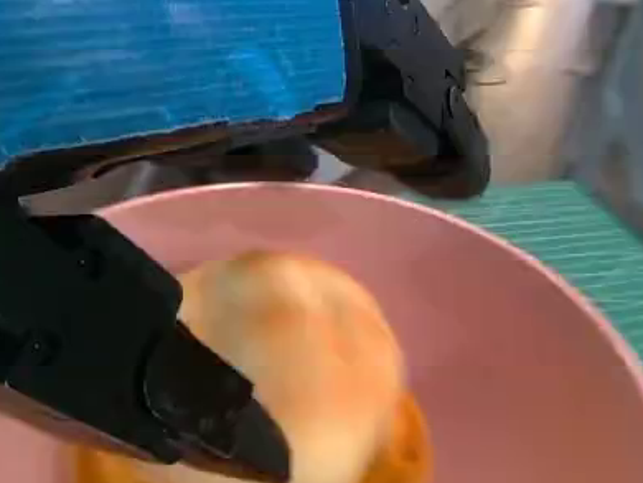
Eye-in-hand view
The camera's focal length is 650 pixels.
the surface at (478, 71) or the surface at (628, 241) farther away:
surface at (478, 71)
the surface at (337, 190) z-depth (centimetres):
24.5
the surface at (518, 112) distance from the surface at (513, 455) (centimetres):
214.9
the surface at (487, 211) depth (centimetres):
42.2
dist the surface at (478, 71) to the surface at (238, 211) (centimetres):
244.3
